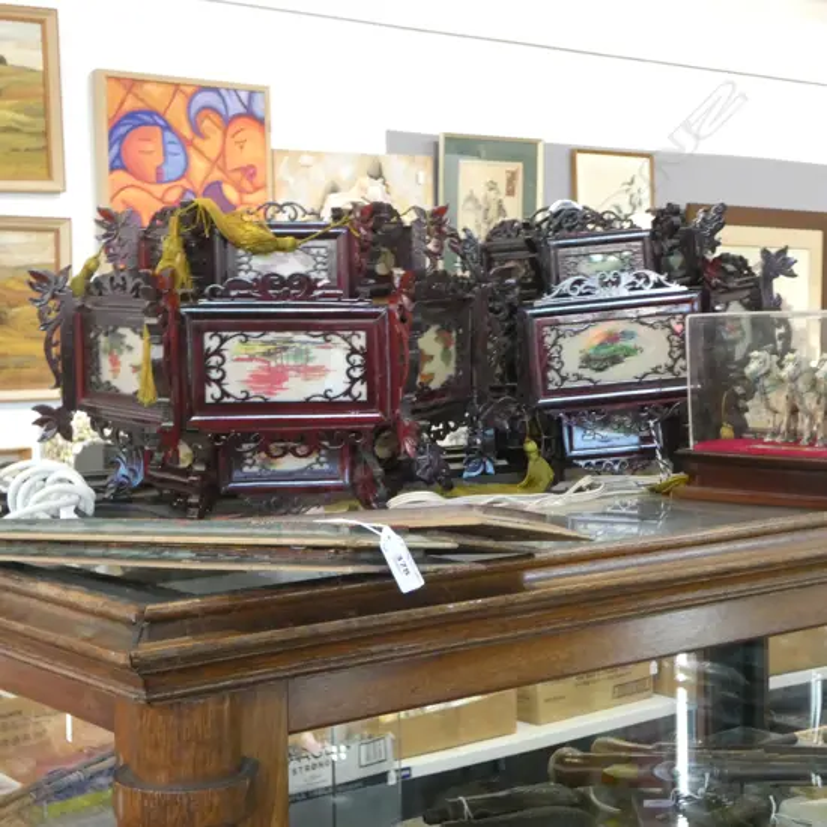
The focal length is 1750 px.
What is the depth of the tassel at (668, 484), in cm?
163.7
